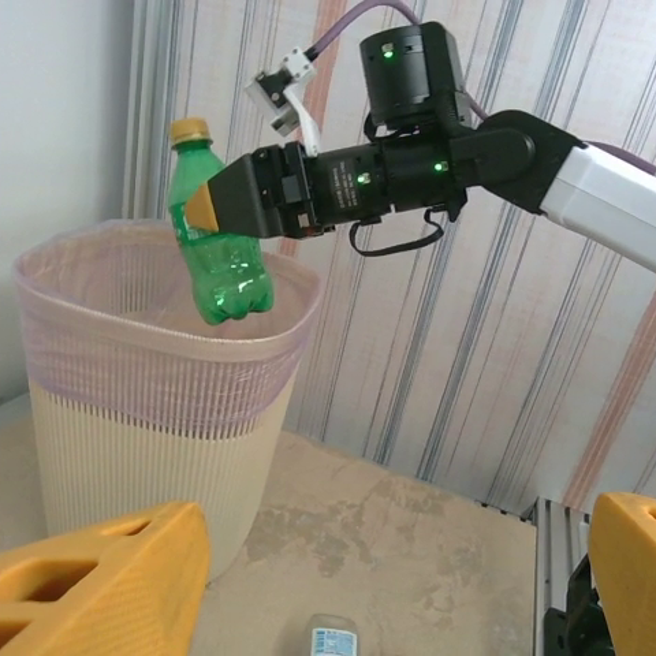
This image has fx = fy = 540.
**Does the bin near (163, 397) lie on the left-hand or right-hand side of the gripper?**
Left

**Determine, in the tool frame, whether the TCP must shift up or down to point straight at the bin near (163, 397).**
Down

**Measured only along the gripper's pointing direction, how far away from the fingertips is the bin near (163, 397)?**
28.5 centimetres

